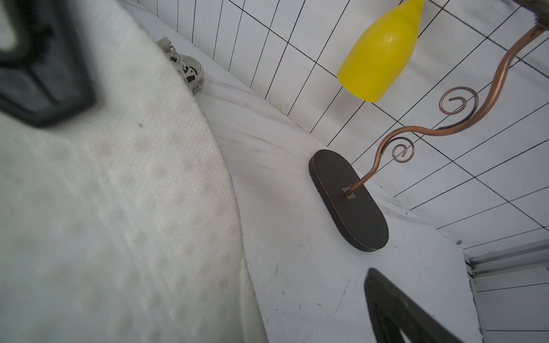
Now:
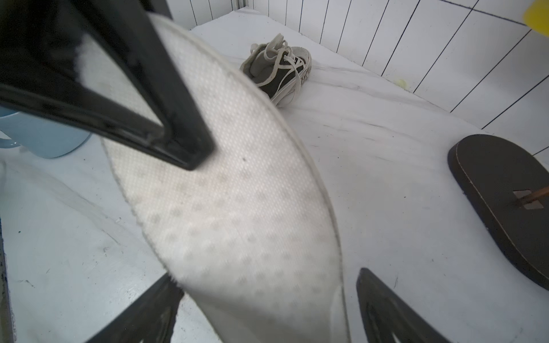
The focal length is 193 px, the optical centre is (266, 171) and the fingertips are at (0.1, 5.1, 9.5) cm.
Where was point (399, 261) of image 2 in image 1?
[279, 250]
